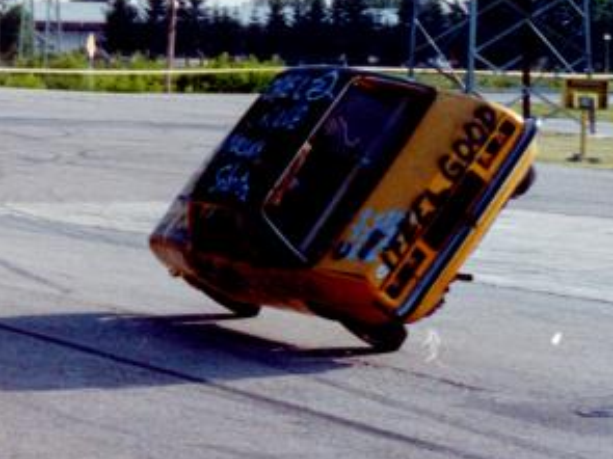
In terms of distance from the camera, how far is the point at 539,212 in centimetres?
2513

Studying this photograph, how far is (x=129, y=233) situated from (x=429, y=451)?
1123 centimetres

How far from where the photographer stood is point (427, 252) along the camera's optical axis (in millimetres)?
12717

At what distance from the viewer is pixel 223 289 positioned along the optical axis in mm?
13622

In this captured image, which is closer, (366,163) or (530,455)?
(530,455)

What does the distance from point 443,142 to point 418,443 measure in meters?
3.30

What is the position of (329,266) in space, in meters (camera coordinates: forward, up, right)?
(12.48, -0.24, 0.14)

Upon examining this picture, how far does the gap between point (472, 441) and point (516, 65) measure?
69831 millimetres

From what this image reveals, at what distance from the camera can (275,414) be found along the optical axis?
35.2 feet

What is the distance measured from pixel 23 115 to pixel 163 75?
23.0m

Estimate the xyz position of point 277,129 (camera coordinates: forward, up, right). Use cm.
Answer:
(1298, 66, -19)

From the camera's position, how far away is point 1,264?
57.2 feet

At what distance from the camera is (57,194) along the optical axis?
25711 millimetres

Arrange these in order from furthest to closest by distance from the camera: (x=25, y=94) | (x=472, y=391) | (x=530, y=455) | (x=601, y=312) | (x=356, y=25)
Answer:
(x=356, y=25) > (x=25, y=94) > (x=601, y=312) > (x=472, y=391) > (x=530, y=455)

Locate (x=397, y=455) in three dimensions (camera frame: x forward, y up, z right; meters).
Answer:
(9.65, -1.11, 0.45)

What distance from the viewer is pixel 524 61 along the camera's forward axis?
41.7 metres

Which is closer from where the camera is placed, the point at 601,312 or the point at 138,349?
the point at 138,349

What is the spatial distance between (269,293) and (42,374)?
1.91m

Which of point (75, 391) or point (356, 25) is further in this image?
point (356, 25)

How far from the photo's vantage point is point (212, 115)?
46972 millimetres

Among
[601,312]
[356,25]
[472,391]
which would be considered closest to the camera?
[472,391]

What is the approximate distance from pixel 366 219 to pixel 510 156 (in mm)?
1091

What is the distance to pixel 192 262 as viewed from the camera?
44.4 feet
